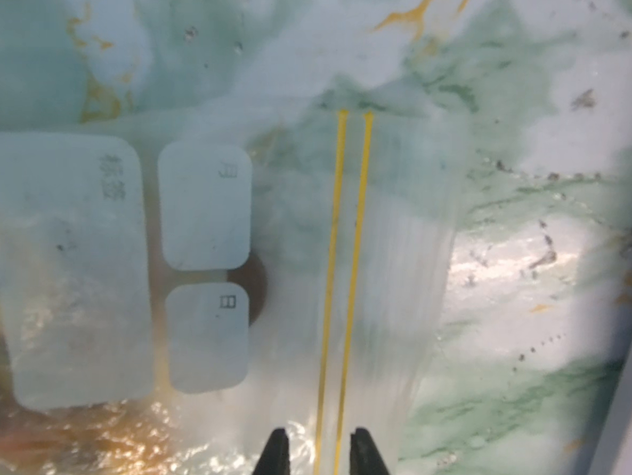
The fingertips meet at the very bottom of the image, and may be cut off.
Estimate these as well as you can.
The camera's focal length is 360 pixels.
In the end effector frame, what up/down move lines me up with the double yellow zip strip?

3.0 inches up

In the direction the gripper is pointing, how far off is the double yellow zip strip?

Approximately 0.9 inches

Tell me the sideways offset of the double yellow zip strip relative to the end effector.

0.3 inches right

